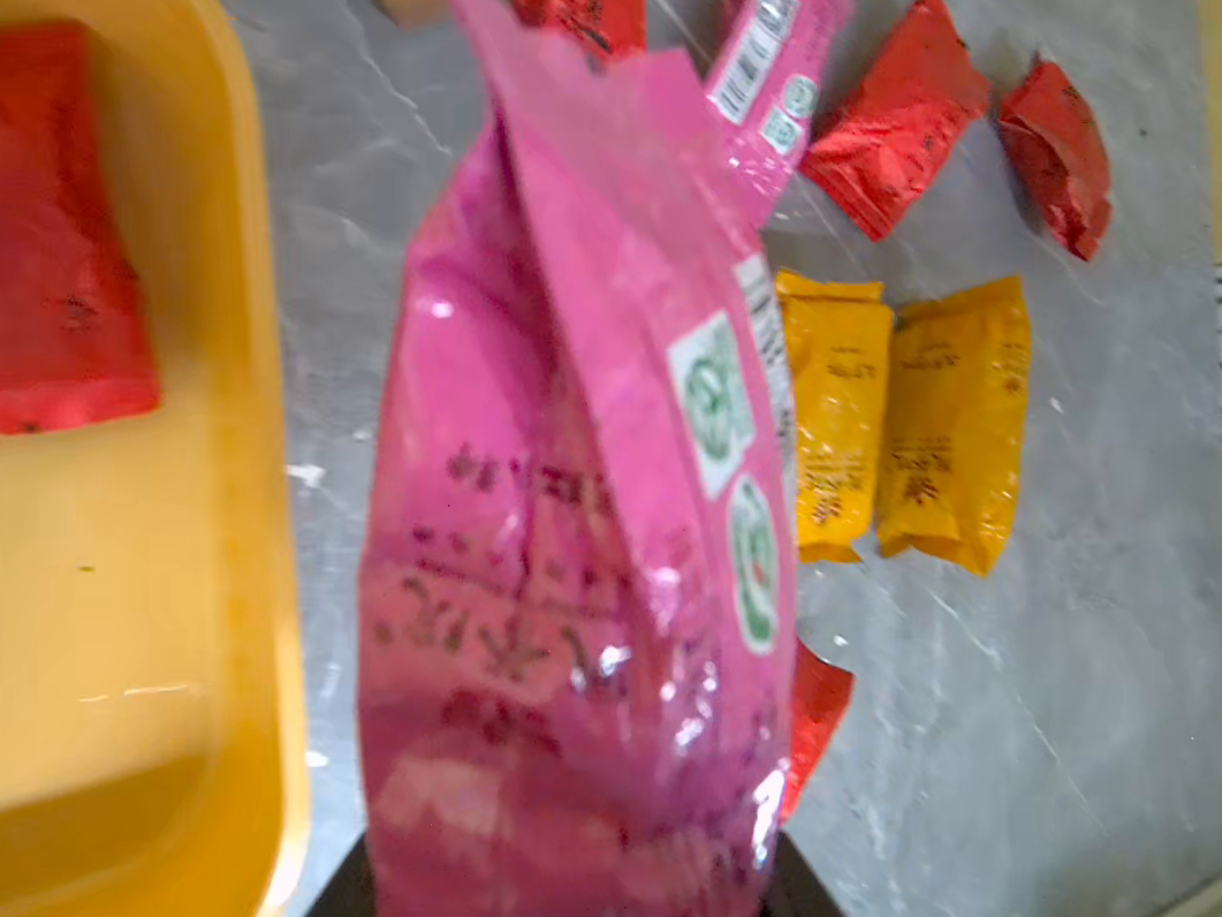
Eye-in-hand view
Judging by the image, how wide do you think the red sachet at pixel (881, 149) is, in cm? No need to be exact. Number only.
5

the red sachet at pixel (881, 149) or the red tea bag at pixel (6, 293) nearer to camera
red tea bag

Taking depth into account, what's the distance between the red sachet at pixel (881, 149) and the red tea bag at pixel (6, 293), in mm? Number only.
323

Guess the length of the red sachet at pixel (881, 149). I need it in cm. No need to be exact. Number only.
9

